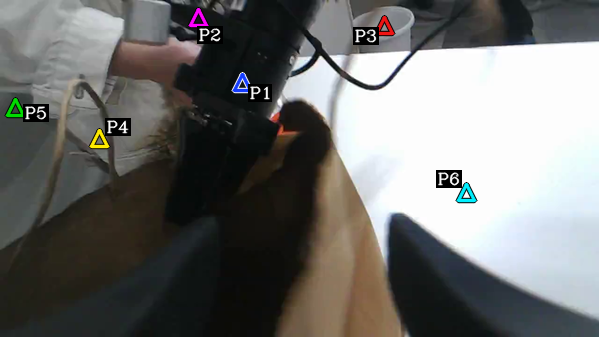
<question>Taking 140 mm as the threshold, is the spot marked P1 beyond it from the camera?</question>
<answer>Yes.</answer>
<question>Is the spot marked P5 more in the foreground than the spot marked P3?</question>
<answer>Yes.</answer>
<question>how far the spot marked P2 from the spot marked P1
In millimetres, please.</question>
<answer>~47 mm.</answer>
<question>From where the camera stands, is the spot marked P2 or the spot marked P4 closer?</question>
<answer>The spot marked P2.</answer>
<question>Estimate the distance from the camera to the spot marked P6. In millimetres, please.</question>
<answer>~481 mm.</answer>
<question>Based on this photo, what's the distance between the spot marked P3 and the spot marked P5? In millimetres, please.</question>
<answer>~1455 mm.</answer>
